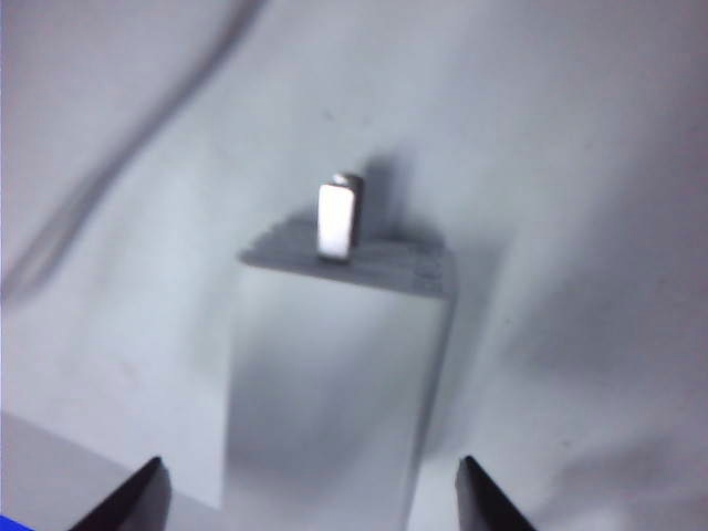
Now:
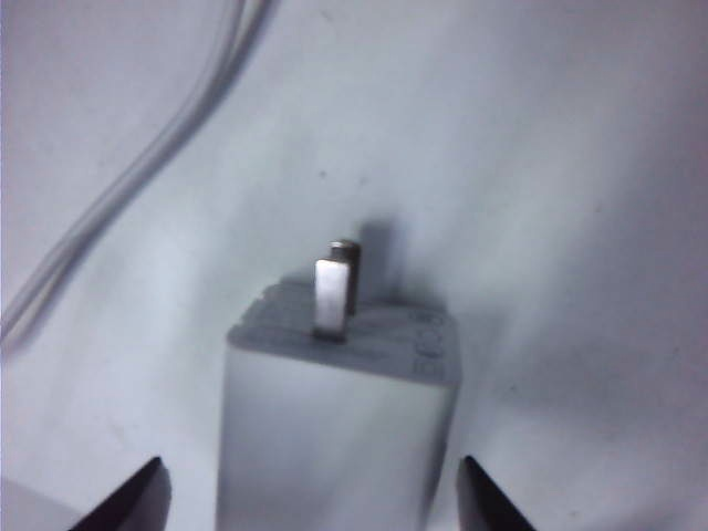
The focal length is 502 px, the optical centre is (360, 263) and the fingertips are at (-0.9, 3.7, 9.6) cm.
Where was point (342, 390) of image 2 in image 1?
[346, 303]
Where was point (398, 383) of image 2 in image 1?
[399, 295]
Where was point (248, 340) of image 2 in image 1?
[257, 259]
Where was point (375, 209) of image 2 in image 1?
[377, 148]
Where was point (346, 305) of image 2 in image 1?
[351, 231]
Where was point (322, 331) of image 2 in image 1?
[327, 256]
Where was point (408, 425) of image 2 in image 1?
[408, 335]
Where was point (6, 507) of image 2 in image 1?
[7, 444]
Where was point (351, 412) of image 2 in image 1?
[354, 323]
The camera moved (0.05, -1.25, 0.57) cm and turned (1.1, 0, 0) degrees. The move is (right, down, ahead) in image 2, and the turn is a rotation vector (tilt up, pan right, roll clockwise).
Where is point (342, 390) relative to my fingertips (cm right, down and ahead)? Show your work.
Same point in image 1: (346, 303)
Lens distortion: small
Corrected for the turn = (346, 303) rotated by (-1.1, 0, 0) degrees = (346, 313)
Parallax in y = 313 - 390 = -77 px
Pixels from centre = 313 - 263 = 50 px
Depth = (focal length * move down - pixels from centre * move ahead) / parallax = (502 * (-1.25) - 50 * 0.57) / (-77) = (-627.5 - 28.5) / (-77) = -656 / (-77) = 8.5 cm
Right of the camera = (x - centre x) * depth / focal length = (342 - 360) * 8.5 / 502 = -0.3 cm
Down from the camera = (y - centre y) * depth / focal length = (390 - 263) * 8.5 / 502 = 2.2 cm
Offset = (right, down, depth) - fingertips = (-0.3, 2.2, 8.5) - (-0.9, 3.7, 9.6) = (0.6, -1.5, -1.1) cm
Would closing now pinch that exact spot? no
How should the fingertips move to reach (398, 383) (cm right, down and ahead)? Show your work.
Same point in image 1: (399, 295)
Lens distortion: small
Corrected for the turn = (399, 295) rotated by (-1.1, 0, 0) degrees = (399, 305)
Parallax in y = 305 - 383 = -78 px
Pixels from centre = 305 - 263 = 42 px
Depth = (focal length * move down - pixels from centre * move ahead) / parallax = (502 * (-1.25) - 42 * 0.57) / (-78) = (-627.5 - 23.94) / (-78) = -651.44 / (-78) = 8.4 cm
Right of the camera = (x - centre x) * depth / focal length = (398 - 360) * 8.4 / 502 = 0.6 cm
Down from the camera = (y - centre y) * depth / focal length = (383 - 263) * 8.4 / 502 = 2.0 cm
Offset = (right, down, depth) - fingertips = (0.6, 2.0, 8.4) - (-0.9, 3.7, 9.6) = (1.5, -1.7, -1.2) cm
Would closing now pinch that exact spot? no
